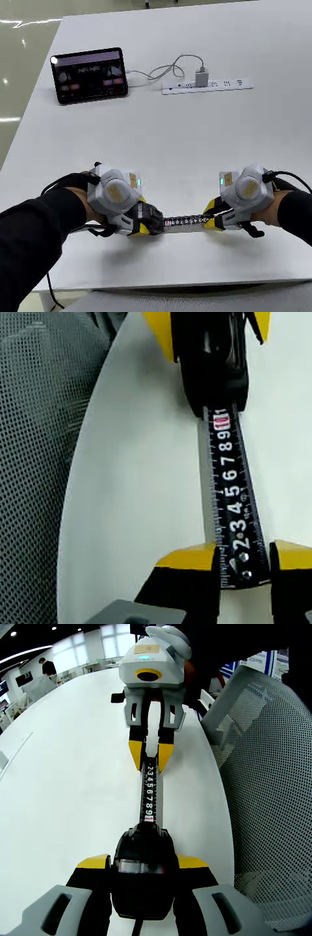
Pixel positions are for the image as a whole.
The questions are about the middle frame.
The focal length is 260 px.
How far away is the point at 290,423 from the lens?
159 millimetres

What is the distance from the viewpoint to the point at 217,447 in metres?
0.148

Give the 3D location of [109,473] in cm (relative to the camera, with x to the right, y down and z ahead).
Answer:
(-3.3, 0.5, 18.4)

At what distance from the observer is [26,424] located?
0.197m

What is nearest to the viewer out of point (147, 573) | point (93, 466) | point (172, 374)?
point (147, 573)

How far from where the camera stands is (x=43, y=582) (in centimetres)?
17.1

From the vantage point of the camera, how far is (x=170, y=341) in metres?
0.159

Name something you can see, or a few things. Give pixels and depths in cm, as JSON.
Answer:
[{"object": "case", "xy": [213, 356], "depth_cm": 14.2}, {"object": "blade", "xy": [231, 496], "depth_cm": 13.0}]

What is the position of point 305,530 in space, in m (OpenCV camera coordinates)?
(0.080, 0.039, 0.124)

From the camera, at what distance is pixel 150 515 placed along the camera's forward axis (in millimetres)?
160

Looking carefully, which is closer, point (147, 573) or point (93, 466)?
point (147, 573)

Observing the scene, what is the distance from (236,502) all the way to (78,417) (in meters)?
0.183

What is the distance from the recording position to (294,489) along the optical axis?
0.450 ft

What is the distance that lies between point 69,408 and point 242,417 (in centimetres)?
16.3

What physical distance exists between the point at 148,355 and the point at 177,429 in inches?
4.18

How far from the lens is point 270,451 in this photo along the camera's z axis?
0.155 m

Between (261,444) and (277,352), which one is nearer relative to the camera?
(261,444)

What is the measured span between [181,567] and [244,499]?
0.182 ft
